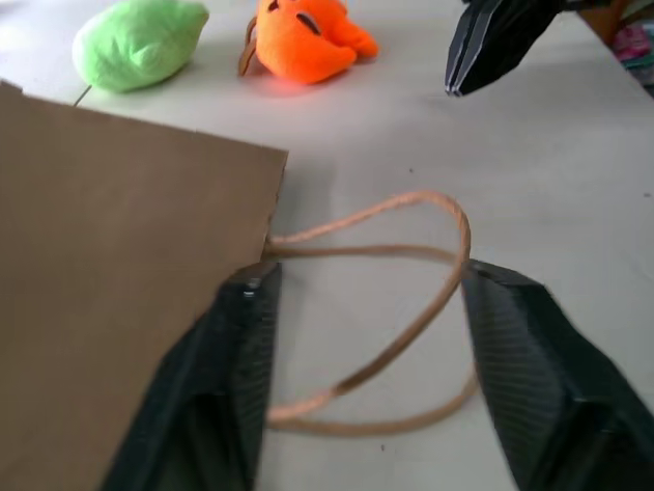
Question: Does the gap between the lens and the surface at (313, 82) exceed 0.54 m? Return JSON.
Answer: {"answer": false}

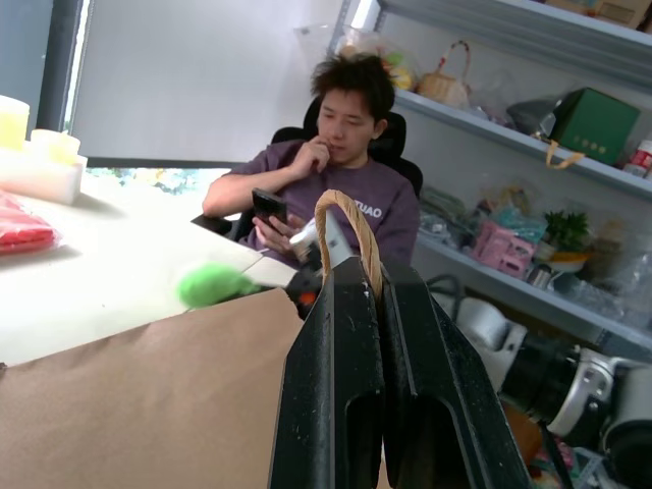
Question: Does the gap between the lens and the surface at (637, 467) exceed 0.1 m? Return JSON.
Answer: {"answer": true}

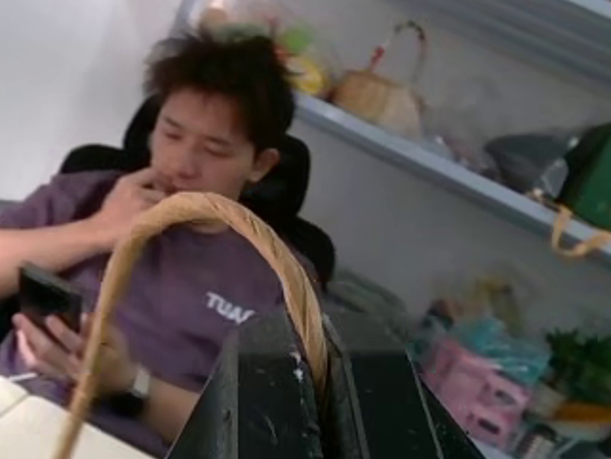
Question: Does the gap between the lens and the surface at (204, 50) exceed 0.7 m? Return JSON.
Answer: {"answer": true}

